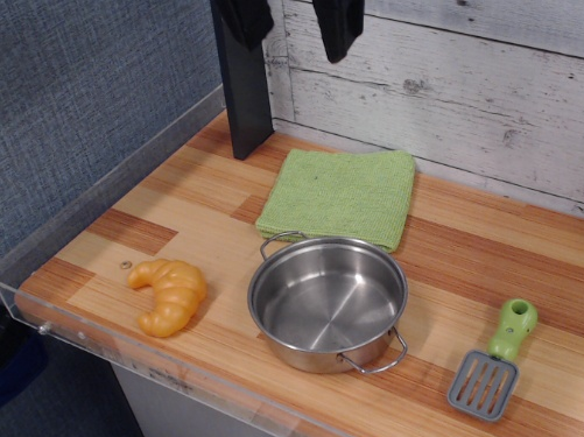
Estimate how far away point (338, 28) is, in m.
0.358
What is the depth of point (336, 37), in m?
0.363
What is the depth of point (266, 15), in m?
0.406
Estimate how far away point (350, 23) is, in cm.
37.7
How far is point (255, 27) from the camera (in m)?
0.401
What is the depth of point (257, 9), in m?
0.398
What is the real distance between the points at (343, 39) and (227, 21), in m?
0.072
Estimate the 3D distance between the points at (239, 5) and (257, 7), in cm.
1.5
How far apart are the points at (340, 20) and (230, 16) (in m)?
0.071
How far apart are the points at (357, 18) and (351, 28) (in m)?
0.006
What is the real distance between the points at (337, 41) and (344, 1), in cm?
2.1
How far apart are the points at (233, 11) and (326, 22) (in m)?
0.059
